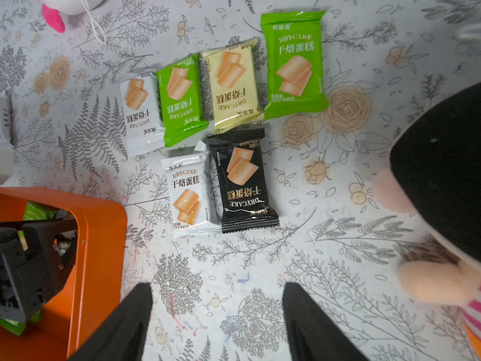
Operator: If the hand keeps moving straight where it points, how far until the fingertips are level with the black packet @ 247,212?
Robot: 9.3 cm
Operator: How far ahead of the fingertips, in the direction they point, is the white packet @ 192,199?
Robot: 11.2 cm
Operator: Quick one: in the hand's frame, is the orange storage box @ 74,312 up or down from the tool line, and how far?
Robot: Down 10.8 cm
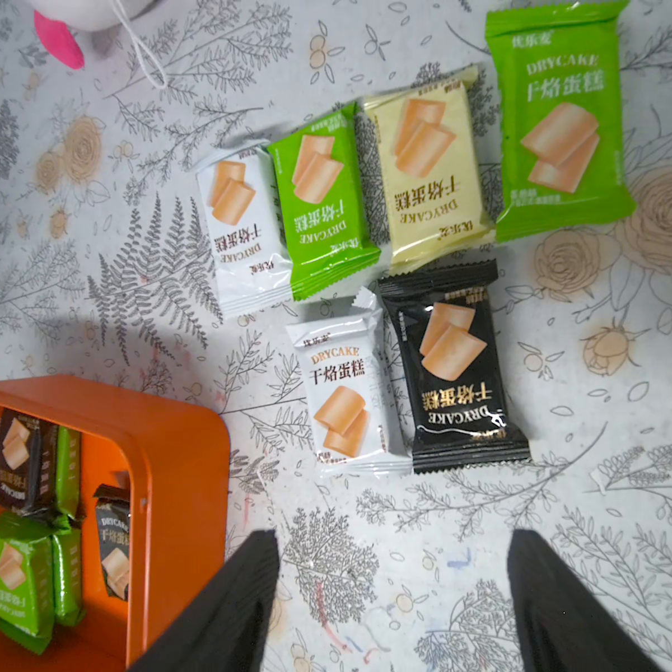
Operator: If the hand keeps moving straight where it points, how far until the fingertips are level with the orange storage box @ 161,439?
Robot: 8.9 cm
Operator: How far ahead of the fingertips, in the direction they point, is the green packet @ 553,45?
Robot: 11.8 cm
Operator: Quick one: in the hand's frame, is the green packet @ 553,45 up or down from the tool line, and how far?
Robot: Up 11.7 cm
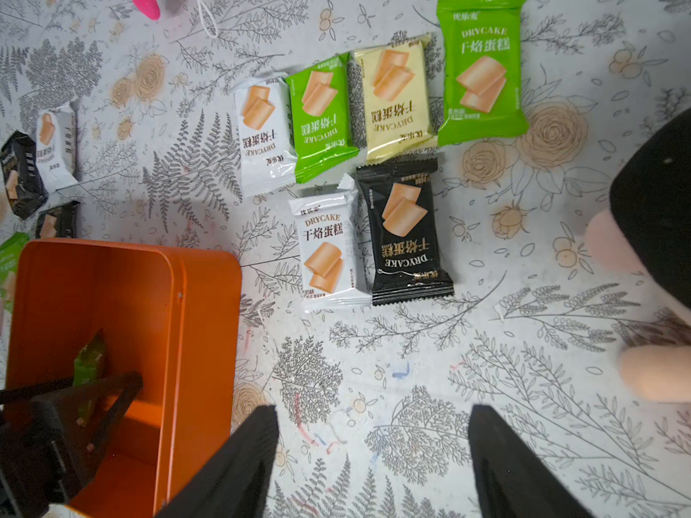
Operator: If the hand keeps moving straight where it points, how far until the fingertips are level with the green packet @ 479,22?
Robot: 16.0 cm
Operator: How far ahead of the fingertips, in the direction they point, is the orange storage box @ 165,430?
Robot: 6.5 cm
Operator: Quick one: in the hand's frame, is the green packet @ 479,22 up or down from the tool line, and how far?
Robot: Up 12.3 cm
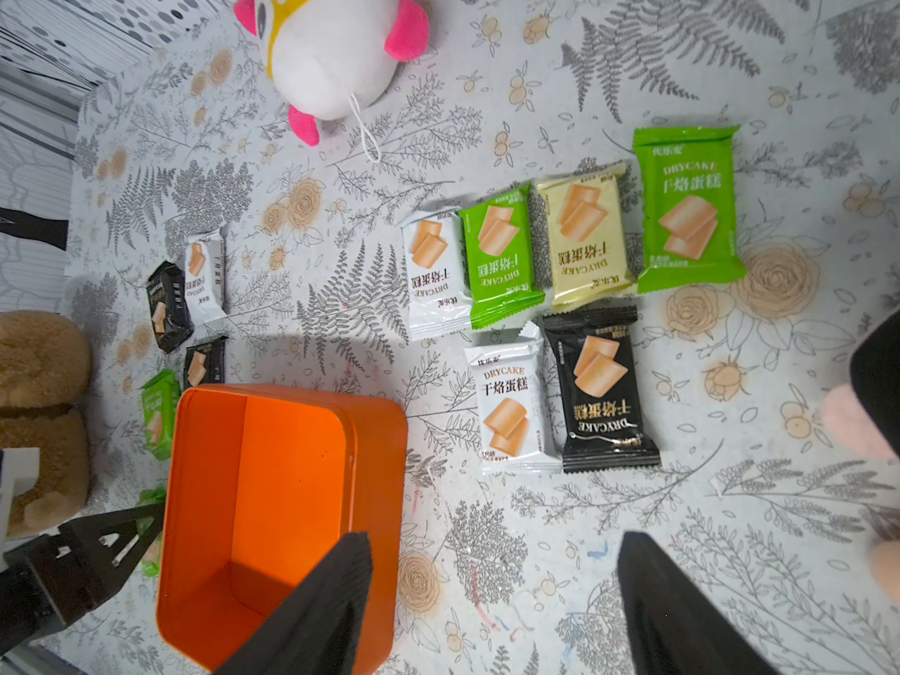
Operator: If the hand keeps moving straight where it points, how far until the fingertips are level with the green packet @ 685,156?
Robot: 16.2 cm
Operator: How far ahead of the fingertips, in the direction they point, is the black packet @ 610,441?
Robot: 10.3 cm
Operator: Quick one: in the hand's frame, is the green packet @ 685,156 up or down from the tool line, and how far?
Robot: Up 7.8 cm
